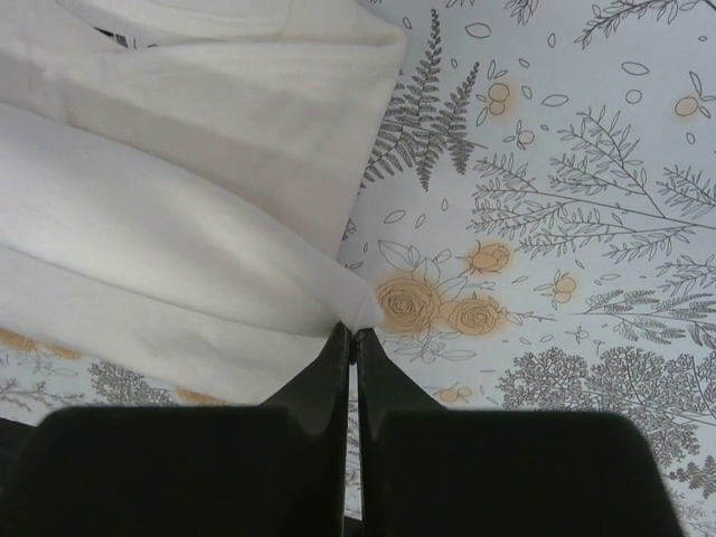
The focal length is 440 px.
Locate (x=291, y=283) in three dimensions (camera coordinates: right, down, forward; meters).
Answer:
(-0.022, 0.003, 0.144)

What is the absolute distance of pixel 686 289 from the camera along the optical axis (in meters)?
0.228

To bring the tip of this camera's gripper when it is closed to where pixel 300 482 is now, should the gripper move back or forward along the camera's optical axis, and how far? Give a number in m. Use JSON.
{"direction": "back", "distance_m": 0.103}

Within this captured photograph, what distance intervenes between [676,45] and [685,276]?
0.114 m

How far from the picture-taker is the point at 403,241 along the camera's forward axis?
0.777ft

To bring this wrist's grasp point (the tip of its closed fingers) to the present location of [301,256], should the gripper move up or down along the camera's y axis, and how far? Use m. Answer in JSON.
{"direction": "up", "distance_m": 0.024}

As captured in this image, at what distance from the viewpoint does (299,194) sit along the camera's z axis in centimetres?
21.6

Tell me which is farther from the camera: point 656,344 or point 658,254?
point 656,344

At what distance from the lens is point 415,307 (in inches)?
10.14

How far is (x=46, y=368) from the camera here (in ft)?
1.103

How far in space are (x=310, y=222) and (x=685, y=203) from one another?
17.9 cm

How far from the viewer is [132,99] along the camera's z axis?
20.9 cm

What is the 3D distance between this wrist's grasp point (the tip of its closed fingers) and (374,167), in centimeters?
9.9

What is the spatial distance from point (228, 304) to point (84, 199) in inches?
2.33

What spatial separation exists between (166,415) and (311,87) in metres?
0.186

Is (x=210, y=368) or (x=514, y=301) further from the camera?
(x=514, y=301)

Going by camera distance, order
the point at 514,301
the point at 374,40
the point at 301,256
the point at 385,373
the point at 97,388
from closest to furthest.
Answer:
the point at 385,373 → the point at 301,256 → the point at 374,40 → the point at 514,301 → the point at 97,388

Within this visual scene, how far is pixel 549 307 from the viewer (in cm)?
24.5

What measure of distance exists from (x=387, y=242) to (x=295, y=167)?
0.207ft

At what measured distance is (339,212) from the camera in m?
0.221

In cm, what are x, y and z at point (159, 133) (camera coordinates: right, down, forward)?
(-9.7, -6.8, 21.4)

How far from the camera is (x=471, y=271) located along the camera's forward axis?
0.789ft

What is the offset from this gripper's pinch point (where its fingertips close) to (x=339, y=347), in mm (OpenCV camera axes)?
(-4, 0, -34)

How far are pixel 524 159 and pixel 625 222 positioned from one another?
2.41 inches

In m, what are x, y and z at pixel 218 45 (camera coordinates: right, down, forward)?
(-0.062, -0.101, 0.193)

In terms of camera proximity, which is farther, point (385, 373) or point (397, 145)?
point (397, 145)

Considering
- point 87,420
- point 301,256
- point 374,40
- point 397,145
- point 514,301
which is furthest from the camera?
point 514,301
